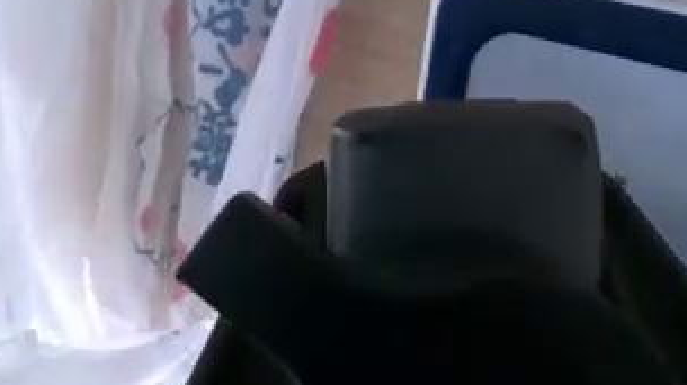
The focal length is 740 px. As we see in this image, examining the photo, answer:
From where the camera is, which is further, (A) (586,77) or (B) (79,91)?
(B) (79,91)

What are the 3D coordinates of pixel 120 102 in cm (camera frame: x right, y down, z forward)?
(-10.3, -4.2, 35.0)

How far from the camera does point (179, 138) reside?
33.7 cm

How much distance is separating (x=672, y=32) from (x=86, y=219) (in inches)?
11.22

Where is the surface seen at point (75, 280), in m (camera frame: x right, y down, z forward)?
(-0.126, 0.042, 0.352)

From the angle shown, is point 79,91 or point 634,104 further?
point 79,91

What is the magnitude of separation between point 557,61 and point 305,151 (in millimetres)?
148

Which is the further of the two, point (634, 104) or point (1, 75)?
point (1, 75)

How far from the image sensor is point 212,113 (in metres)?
0.327

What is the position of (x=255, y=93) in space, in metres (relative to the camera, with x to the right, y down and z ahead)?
(-0.029, -0.033, 0.251)

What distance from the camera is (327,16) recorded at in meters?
0.246

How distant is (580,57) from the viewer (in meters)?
0.167

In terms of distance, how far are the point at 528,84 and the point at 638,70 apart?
0.085ft

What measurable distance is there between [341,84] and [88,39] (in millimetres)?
133

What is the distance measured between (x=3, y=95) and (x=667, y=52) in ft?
0.961

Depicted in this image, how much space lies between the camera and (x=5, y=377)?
0.301 meters

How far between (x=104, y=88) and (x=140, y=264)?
84 millimetres

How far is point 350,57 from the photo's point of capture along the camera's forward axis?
288mm

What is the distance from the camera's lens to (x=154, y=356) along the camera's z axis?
0.282 m

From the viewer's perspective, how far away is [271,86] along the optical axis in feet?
0.813

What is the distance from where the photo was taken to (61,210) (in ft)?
1.167
